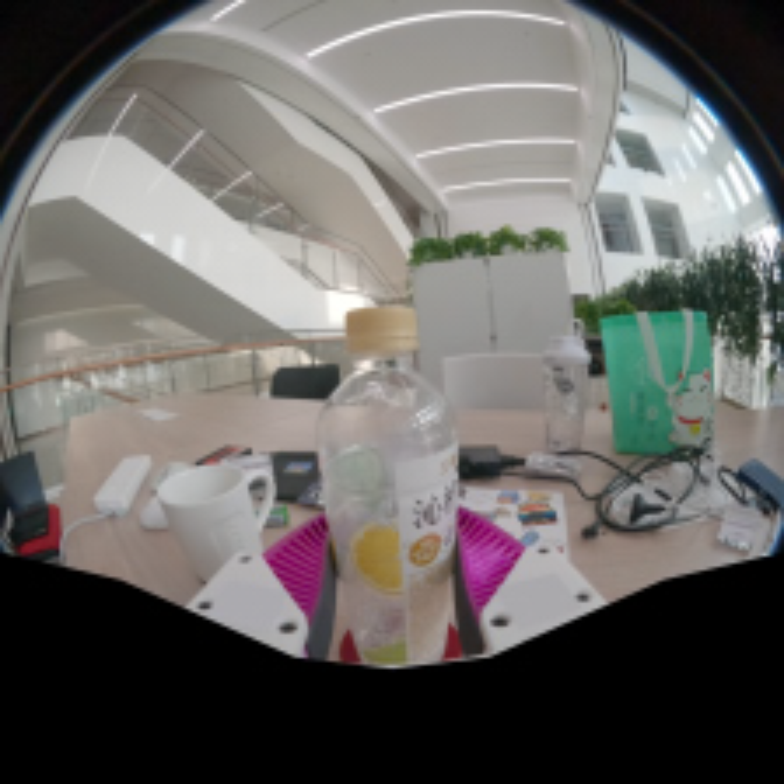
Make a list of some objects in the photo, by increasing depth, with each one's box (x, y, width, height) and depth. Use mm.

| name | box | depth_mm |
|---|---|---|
| clear water bottle | [318, 308, 140, 357] | 104 |
| white mug | [158, 466, 118, 115] | 190 |
| sticker sheet | [458, 486, 109, 70] | 319 |
| black cable | [550, 444, 157, 95] | 342 |
| clear water bottle | [542, 336, 50, 116] | 437 |
| black power adapter | [458, 444, 46, 36] | 447 |
| white chair | [444, 354, 98, 56] | 976 |
| black chair | [270, 364, 70, 35] | 1627 |
| green potted plant | [574, 294, 63, 42] | 2352 |
| green potted plant | [528, 228, 42, 24] | 2494 |
| green potted plant | [486, 224, 39, 32] | 2620 |
| white cabinet | [413, 252, 161, 136] | 2637 |
| green potted plant | [452, 231, 34, 28] | 2769 |
| green potted plant | [410, 238, 45, 28] | 2929 |

